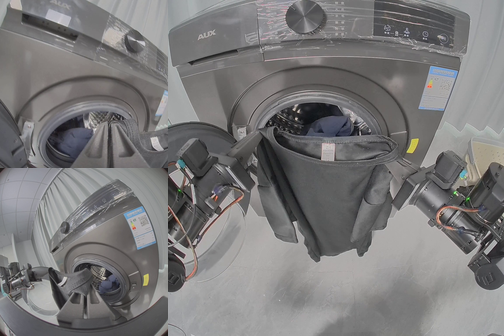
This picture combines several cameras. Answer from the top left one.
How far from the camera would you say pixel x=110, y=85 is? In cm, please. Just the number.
22.1
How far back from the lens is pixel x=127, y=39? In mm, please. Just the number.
171
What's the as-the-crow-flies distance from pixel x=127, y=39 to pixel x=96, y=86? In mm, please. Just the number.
130
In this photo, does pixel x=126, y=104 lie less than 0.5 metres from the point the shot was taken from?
yes
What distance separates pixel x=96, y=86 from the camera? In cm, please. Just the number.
21.6
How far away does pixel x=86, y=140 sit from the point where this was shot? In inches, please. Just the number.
16.9
